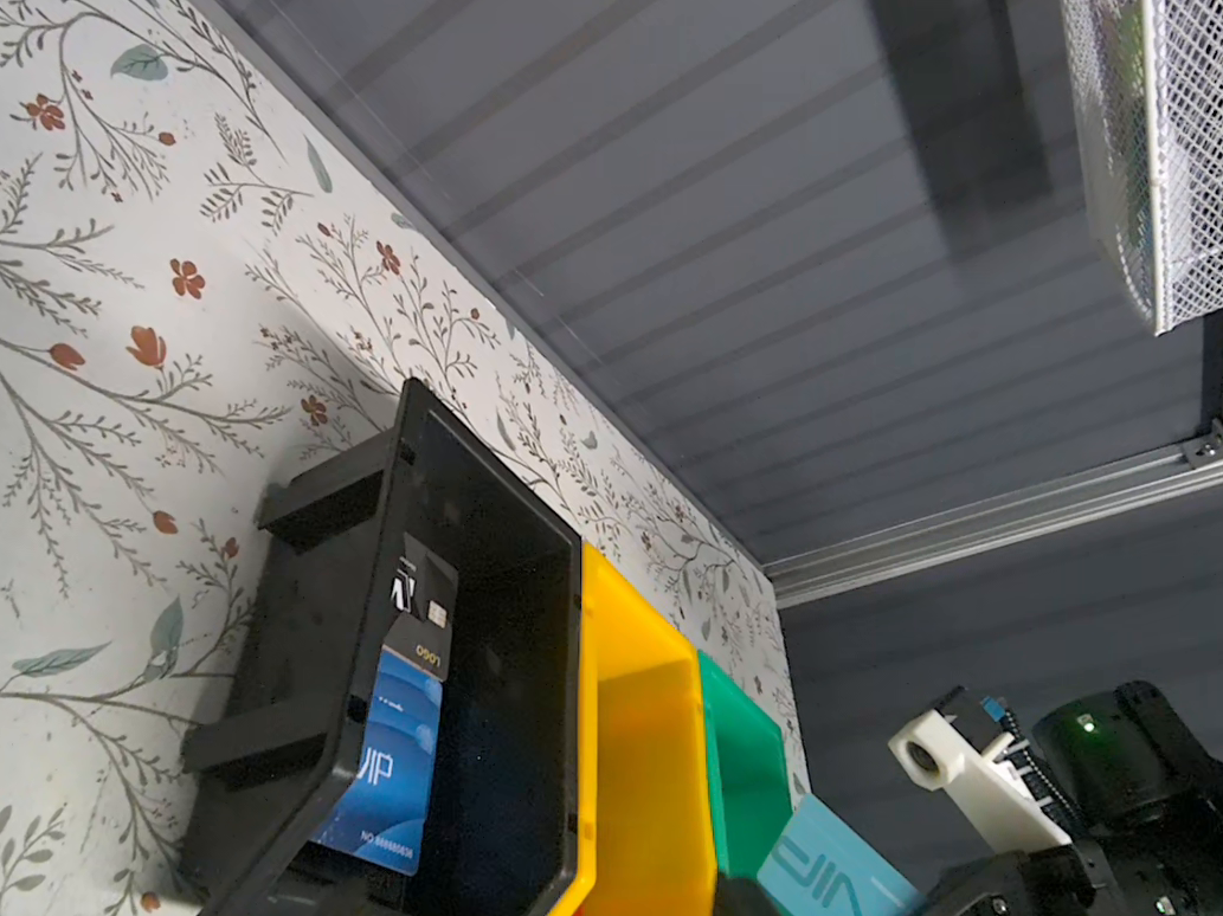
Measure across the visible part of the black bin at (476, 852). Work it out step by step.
Actual size ≈ 12.9 cm
Edge pixels: (242, 656), (577, 728)
Apparent size = √((577 − 242)² + (728 − 656)²) = 343 px
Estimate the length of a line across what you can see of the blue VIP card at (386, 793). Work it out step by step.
Actual size ≈ 7.3 cm
Edge pixels: (363, 858), (430, 673)
Apparent size = √((430 − 363)² + (858 − 673)²) = 197 px
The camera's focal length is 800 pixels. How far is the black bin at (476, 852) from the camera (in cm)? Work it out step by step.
Depth = focal length × actual size / apparent size = 800 × 12.9 / 343 = 30.1 cm
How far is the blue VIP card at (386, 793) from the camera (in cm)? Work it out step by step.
Depth = focal length × actual size / apparent size = 800 × 7.3 / 197 = 29.6 cm
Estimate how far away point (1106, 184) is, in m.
0.433
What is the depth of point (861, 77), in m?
0.463
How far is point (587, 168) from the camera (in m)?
0.506
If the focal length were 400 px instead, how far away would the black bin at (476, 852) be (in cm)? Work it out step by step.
Depth = focal length × actual size / apparent size = 400 × 12.9 / 343 = 15.0 cm
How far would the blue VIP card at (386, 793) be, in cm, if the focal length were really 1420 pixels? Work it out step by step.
Depth = focal length × actual size / apparent size = 1420 × 7.3 / 197 = 52.6 cm
